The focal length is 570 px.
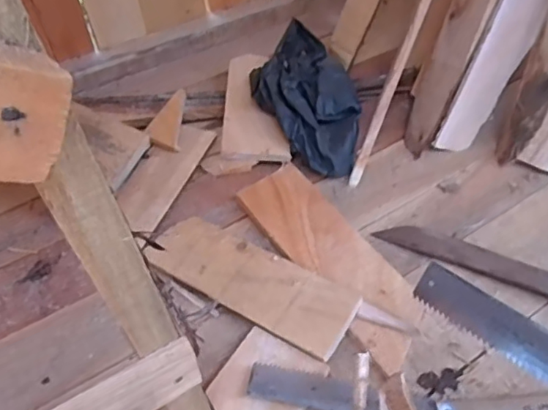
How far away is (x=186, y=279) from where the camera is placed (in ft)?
2.146

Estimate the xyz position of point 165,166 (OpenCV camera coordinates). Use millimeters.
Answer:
(-147, -52, 762)

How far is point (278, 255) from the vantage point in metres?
0.664

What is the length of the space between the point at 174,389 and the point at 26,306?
0.310 meters

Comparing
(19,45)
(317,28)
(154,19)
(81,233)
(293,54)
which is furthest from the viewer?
(317,28)

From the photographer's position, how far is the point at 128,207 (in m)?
0.723

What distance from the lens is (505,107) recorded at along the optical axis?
0.823 meters

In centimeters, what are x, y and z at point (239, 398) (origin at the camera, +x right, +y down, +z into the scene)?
(-3.4, 19.5, 56.9)

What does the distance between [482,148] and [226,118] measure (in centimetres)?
38.2

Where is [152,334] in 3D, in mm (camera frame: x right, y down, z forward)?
(-83, 88, 387)

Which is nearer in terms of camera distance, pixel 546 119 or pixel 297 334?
pixel 297 334

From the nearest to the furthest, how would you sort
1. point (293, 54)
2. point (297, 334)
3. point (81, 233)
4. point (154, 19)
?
1. point (81, 233)
2. point (297, 334)
3. point (293, 54)
4. point (154, 19)

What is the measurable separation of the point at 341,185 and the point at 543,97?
0.952 ft

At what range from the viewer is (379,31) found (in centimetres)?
104.3

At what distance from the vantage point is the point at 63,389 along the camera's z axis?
1.910 ft

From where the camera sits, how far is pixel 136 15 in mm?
923

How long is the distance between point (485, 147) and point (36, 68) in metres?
0.751

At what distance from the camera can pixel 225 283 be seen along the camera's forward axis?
64.5 cm

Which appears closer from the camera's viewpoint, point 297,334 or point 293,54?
point 297,334

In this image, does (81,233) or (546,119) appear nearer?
(81,233)

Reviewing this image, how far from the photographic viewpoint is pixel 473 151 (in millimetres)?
836

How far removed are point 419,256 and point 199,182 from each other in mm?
306

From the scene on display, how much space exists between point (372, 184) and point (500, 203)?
0.568ft
